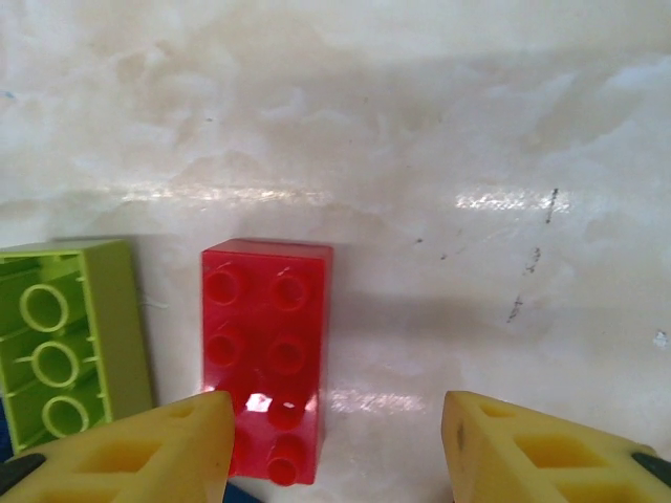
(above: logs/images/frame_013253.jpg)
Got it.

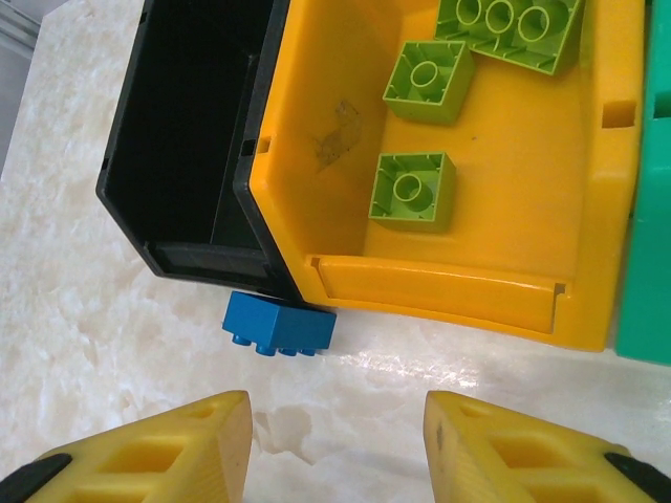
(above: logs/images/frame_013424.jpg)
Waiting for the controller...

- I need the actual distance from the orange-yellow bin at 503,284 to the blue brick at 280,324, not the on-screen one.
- 96 mm
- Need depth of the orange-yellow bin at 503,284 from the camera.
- 135 mm
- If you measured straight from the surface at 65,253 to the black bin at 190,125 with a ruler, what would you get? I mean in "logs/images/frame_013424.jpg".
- 231 mm
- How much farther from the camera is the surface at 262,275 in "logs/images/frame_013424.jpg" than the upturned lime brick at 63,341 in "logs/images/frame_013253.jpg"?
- 93 mm
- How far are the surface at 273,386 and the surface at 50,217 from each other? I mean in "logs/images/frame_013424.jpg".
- 351 mm
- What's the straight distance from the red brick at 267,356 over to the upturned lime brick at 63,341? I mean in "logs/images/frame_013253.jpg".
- 58 mm
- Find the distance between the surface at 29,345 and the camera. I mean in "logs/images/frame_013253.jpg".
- 118 mm
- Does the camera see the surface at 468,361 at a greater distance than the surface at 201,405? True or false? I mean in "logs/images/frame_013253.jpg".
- true
